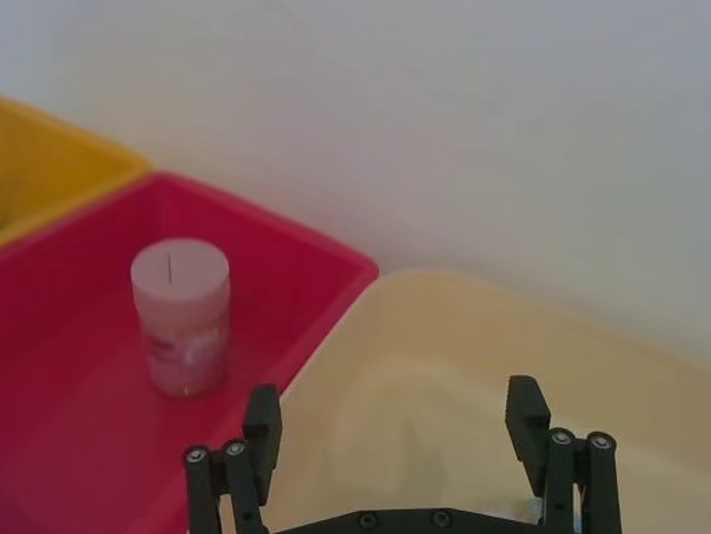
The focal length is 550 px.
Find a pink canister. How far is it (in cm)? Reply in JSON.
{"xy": [181, 316], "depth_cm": 27.7}
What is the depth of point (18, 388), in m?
0.31
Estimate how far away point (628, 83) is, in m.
0.31
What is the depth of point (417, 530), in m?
0.11
